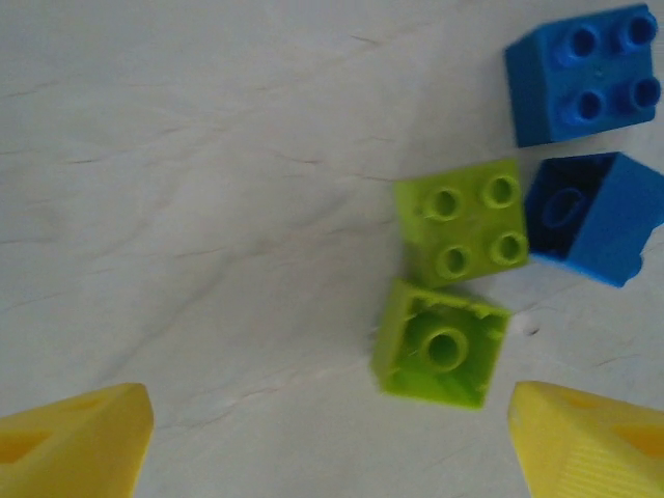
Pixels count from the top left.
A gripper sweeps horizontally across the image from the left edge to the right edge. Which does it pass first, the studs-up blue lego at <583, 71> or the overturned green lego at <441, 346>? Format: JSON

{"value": "the overturned green lego"}

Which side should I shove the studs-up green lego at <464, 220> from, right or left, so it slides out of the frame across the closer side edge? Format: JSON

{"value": "left"}

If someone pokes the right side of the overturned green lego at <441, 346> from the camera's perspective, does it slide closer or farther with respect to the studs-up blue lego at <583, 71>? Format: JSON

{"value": "farther"}

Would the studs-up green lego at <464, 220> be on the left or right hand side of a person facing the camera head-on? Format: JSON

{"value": "left"}

